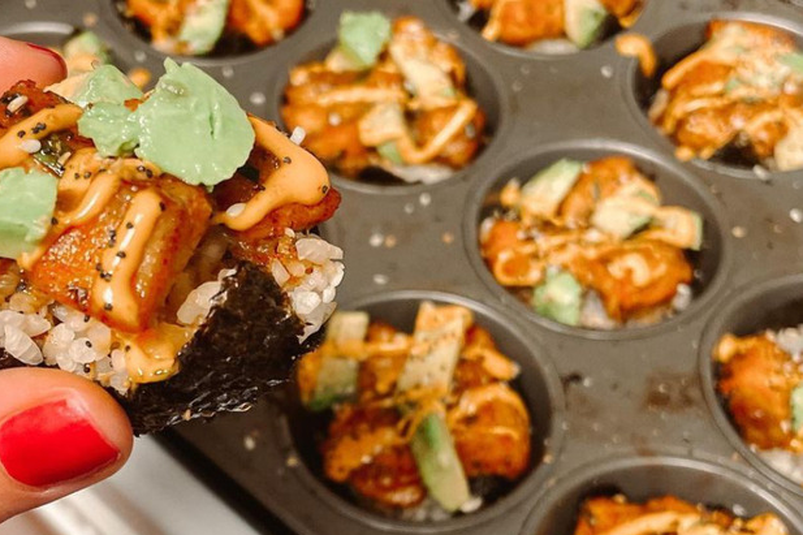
**I'm wondering whether the green avocado chunk at pixel (193, 126) is less wide than 1 inch.**
Yes.

**Of the nori seaweed wrapper at pixel (199, 382) and the muffin tin cup at pixel (523, 384), which has the smaller depth?**
The nori seaweed wrapper.

**Now find how far the muffin tin cup at pixel (523, 384) is from the sushi bite at pixel (98, 244). Round it. Spell it out.**
Five inches.

**distance camera the green avocado chunk at pixel (193, 126)
Round it. Spell it out.**
Seven inches.

